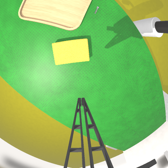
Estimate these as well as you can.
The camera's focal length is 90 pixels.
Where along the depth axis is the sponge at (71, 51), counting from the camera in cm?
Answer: 25.8
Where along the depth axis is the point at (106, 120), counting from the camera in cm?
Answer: 45.1
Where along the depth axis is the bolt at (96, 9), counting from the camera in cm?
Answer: 22.7
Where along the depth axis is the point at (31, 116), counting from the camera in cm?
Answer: 158.6
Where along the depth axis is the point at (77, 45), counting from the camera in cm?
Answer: 25.2
